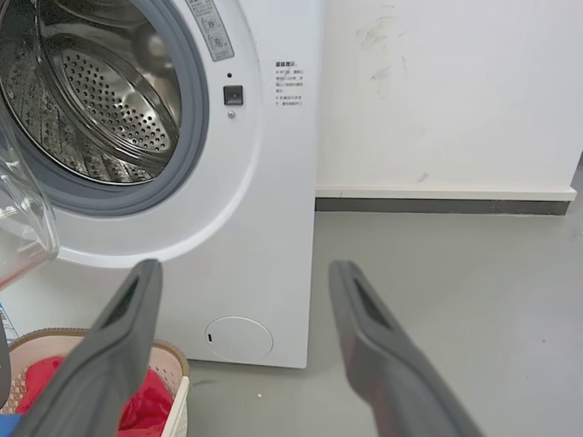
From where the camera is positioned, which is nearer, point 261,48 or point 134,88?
point 261,48

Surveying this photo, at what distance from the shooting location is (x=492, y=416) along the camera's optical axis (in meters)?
0.676

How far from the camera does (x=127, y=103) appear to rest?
87.3 centimetres

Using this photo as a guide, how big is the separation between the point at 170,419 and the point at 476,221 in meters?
0.962

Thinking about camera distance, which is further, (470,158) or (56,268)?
(470,158)

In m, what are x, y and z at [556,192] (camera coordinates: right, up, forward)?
(0.667, 0.064, 1.165)

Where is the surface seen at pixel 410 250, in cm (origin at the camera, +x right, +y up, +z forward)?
(28.1, -7.9, 106.3)

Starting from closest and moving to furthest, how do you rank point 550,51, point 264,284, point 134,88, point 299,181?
point 299,181 < point 264,284 < point 134,88 < point 550,51

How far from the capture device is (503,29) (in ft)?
3.223

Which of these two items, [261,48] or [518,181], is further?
[518,181]

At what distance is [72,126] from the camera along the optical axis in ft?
2.857

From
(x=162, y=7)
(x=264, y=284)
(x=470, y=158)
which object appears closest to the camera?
(x=162, y=7)

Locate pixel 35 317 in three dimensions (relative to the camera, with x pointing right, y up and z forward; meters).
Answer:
(-0.447, -0.172, 0.677)

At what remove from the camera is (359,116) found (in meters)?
1.082

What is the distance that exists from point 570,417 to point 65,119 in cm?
107.1

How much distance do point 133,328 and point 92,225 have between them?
0.569m

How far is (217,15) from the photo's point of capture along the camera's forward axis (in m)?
0.450

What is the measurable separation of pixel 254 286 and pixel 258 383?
8.10 inches

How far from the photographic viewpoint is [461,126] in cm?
108.7

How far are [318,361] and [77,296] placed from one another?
0.432 metres

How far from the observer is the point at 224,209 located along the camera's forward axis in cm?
56.3

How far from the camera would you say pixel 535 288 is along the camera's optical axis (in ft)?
3.104

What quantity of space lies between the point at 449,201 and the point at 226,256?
78.8 cm
